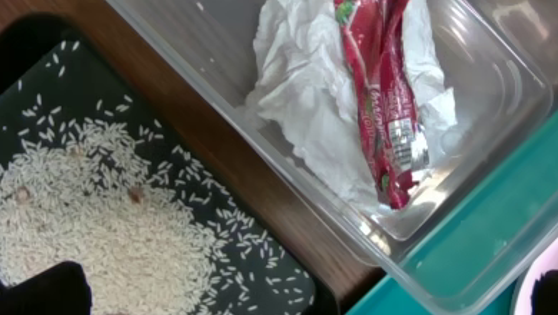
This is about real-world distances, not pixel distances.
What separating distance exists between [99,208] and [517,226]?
0.27 metres

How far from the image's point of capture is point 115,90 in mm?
318

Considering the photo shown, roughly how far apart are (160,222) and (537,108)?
0.28 meters

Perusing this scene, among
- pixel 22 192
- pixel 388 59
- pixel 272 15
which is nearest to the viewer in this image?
pixel 388 59

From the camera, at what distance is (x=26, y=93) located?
0.32 meters

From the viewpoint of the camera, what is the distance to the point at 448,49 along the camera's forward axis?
0.32 metres

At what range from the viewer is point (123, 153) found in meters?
0.32

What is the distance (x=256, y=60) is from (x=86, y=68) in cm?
11.4

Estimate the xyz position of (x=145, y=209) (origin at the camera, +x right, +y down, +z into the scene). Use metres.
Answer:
(-0.089, 0.035, 0.324)

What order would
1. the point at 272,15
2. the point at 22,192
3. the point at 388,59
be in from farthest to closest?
the point at 22,192, the point at 272,15, the point at 388,59

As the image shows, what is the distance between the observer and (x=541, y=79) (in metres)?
0.32

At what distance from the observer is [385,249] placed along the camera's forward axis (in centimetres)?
32.7

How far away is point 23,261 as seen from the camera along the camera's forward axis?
0.32m

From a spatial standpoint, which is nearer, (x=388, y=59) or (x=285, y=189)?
(x=388, y=59)

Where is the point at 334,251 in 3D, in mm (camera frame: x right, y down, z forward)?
(40, 66, 334)

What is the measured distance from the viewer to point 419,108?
28.8 centimetres

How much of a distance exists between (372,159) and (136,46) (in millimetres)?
177

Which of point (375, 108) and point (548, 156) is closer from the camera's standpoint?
point (375, 108)

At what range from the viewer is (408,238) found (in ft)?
1.08

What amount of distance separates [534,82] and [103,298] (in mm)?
339

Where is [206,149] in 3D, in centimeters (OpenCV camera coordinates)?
(-4.9, -0.6, 32.5)

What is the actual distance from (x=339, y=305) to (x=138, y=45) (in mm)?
230

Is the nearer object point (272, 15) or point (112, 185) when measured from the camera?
point (272, 15)
